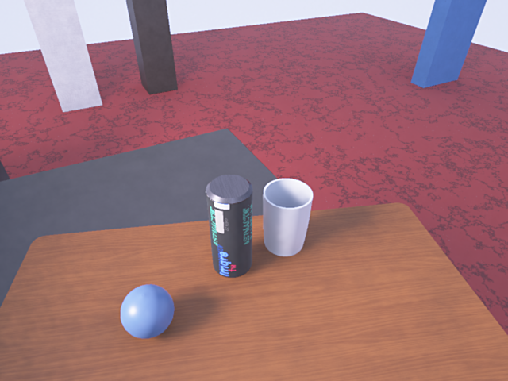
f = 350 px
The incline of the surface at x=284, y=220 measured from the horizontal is 89°.
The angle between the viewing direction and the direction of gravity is 52°.
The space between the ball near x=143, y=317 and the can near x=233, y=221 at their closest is 7.2 centimeters.
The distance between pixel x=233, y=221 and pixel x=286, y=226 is 8.6 centimeters.
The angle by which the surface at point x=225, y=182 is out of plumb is 90°.
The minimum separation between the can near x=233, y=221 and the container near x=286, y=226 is 2.6 centimeters.
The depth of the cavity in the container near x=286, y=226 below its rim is 8.6 centimeters.
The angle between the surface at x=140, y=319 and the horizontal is 51°.
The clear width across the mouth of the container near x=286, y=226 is 6.0 centimeters.
